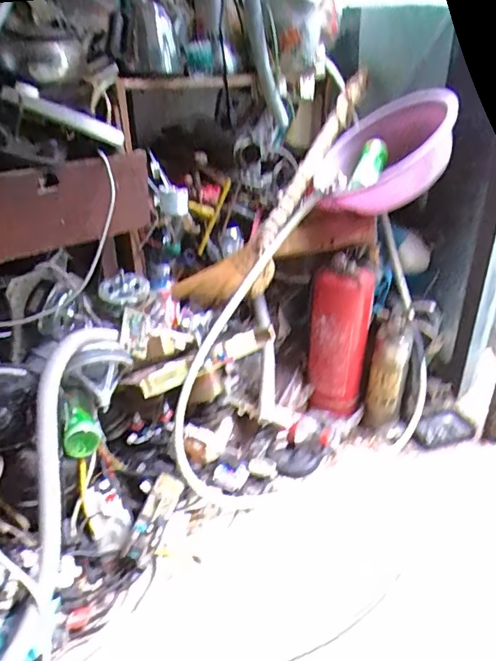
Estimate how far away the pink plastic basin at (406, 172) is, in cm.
124.5
